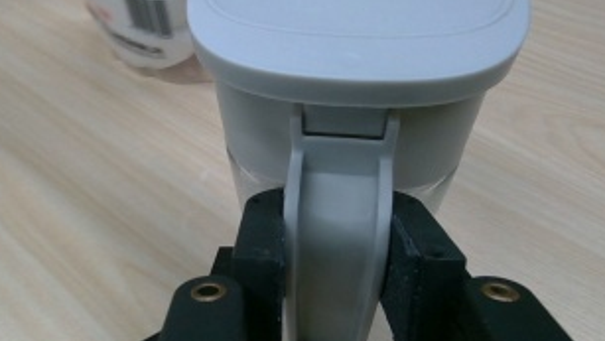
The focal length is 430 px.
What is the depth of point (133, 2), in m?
0.207
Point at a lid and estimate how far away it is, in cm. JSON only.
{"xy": [371, 34], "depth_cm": 7.7}
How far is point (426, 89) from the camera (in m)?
0.074
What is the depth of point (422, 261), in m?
0.074
